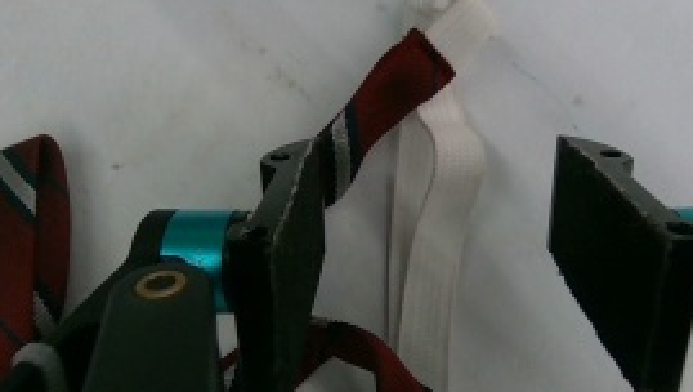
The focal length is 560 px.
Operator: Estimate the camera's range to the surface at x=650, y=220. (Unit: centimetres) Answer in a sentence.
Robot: I'd say 6.7 centimeters.
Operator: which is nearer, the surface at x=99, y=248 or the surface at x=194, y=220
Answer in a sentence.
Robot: The surface at x=194, y=220 is closer.
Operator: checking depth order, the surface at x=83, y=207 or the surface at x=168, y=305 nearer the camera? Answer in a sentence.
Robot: The closer one is the surface at x=168, y=305.
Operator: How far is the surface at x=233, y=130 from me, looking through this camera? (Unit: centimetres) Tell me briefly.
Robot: 12.7 centimeters.
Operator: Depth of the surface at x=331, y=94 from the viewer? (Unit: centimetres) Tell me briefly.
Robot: Roughly 12.6 centimeters.
